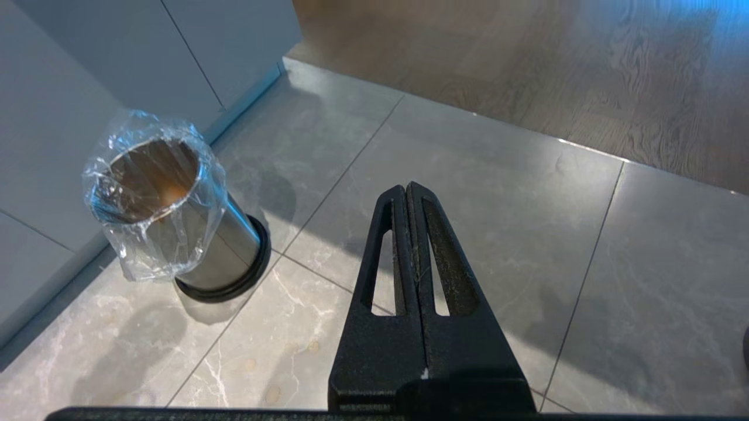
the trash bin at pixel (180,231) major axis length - 379 millimeters
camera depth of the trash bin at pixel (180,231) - 593 millimeters
